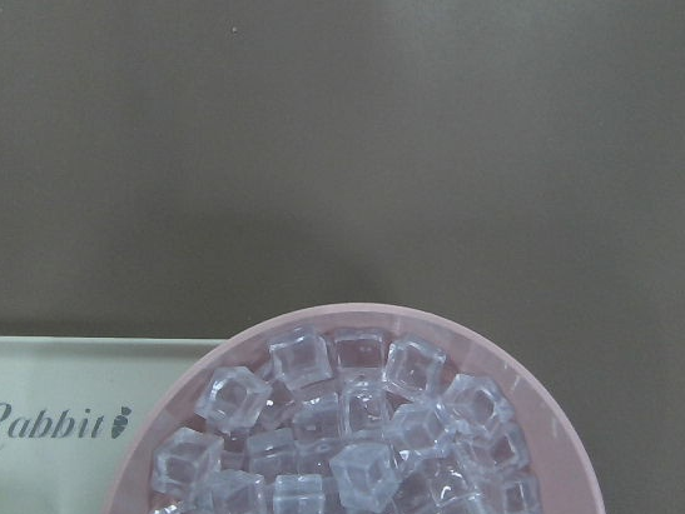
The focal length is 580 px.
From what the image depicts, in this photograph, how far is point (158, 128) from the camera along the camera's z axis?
32.7 centimetres

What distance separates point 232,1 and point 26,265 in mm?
189

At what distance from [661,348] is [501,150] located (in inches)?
5.99

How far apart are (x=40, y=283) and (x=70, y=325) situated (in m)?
0.028

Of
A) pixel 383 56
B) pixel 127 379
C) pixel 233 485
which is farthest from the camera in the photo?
pixel 383 56

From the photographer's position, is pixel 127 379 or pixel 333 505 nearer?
pixel 333 505

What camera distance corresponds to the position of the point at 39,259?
315 millimetres

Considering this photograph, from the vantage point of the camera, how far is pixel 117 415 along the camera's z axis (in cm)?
31.2

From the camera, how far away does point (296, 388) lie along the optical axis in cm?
26.6

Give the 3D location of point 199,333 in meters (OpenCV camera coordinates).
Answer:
(-0.079, 0.042, 0.321)

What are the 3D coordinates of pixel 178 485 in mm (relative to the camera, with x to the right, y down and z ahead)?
(-70, 97, 249)

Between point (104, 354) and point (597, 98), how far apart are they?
325 mm

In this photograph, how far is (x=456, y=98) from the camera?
13.68 inches

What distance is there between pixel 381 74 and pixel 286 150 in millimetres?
73

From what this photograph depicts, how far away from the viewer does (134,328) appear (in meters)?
0.317

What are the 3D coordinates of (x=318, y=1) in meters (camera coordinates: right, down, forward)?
(-0.014, -0.152, 0.342)

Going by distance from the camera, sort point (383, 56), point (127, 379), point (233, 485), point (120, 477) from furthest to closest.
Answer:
point (383, 56) > point (127, 379) > point (233, 485) > point (120, 477)

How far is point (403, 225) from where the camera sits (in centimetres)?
33.9

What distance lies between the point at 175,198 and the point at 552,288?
8.85 inches

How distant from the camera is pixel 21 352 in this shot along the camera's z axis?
0.308 metres

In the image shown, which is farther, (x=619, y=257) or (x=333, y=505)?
(x=619, y=257)

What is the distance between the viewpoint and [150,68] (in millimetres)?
328

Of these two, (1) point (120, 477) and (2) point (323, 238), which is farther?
(2) point (323, 238)
